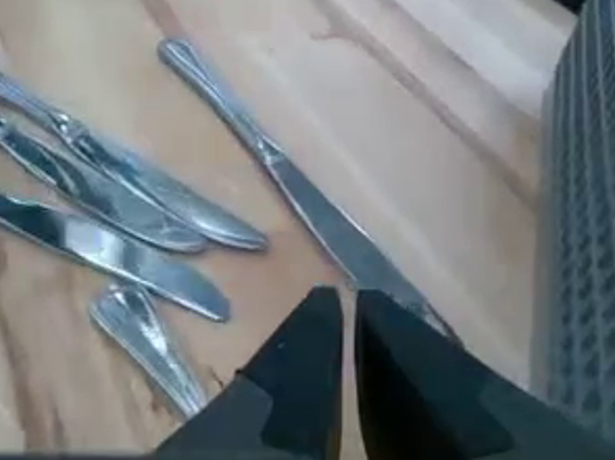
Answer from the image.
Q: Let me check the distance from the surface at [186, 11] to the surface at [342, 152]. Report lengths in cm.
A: 14.9 centimeters
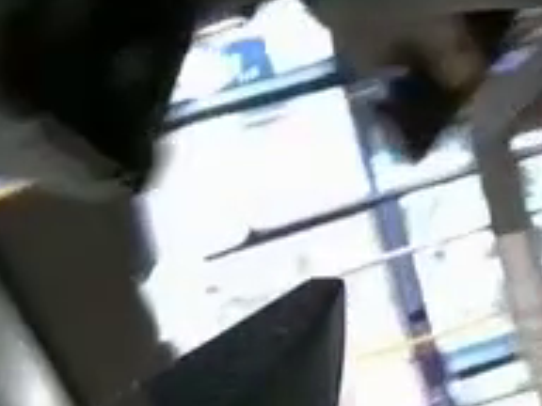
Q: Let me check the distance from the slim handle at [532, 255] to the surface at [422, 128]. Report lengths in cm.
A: 7.8 centimeters
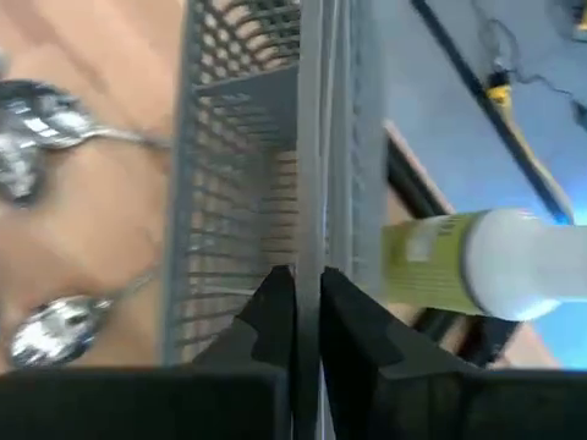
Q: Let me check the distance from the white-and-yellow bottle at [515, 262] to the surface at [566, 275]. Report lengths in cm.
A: 2.3 centimeters
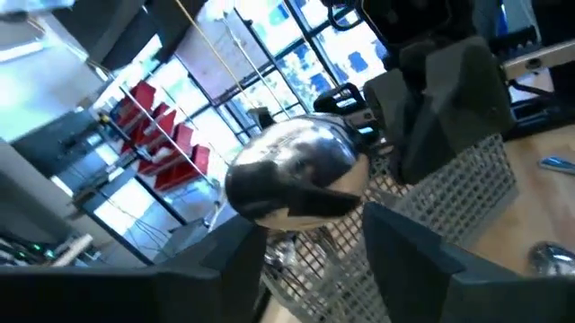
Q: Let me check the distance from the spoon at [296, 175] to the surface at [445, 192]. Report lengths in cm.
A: 28.6 centimeters
